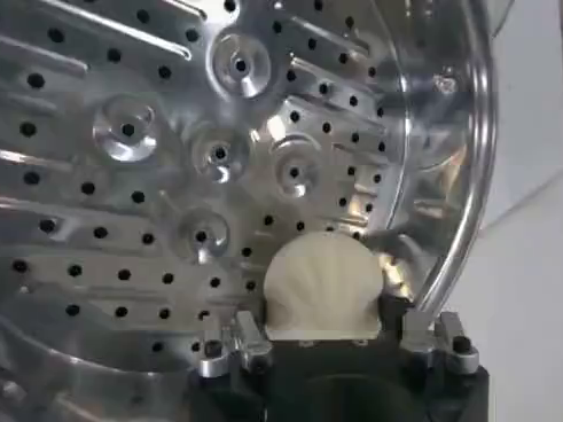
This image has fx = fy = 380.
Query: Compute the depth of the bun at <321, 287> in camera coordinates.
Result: 7.6 inches
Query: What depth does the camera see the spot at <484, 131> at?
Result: 8.4 inches
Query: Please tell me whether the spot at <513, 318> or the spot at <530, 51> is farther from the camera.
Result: the spot at <530, 51>
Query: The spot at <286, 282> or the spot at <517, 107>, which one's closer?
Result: the spot at <286, 282>
